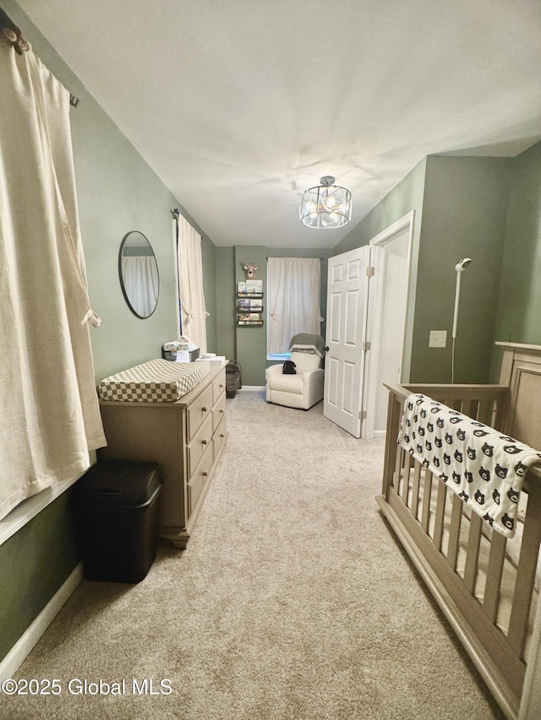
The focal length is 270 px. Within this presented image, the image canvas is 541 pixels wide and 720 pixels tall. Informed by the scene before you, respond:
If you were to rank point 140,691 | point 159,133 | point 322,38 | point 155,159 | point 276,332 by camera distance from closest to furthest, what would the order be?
point 140,691
point 322,38
point 159,133
point 155,159
point 276,332

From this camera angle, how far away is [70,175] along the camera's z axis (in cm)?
110

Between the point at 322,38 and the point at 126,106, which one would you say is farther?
the point at 126,106

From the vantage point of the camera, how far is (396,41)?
1.09 m

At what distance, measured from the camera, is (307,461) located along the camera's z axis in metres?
2.40

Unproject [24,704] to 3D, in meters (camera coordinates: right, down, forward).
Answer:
(-0.80, 1.13, 0.88)

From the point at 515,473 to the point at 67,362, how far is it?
1599 mm

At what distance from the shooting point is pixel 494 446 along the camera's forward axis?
933 millimetres

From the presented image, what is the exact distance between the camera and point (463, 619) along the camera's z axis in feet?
3.47

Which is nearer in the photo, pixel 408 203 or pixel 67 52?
pixel 67 52

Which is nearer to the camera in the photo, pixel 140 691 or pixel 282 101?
pixel 140 691

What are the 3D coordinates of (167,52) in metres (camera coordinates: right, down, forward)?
(-0.44, -1.31, 1.15)

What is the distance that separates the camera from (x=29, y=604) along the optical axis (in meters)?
1.03

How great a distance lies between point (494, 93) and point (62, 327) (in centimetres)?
226

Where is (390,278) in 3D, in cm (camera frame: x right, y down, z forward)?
(126, -85, 283)

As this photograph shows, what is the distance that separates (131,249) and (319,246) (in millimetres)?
3384

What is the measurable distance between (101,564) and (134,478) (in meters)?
0.43

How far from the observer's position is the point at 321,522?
1.69 meters

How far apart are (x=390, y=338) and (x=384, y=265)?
2.54 ft

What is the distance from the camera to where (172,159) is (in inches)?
76.1

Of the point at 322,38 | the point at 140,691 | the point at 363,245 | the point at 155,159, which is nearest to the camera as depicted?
the point at 140,691

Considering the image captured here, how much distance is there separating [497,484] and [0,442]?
5.43ft

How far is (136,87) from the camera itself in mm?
1326
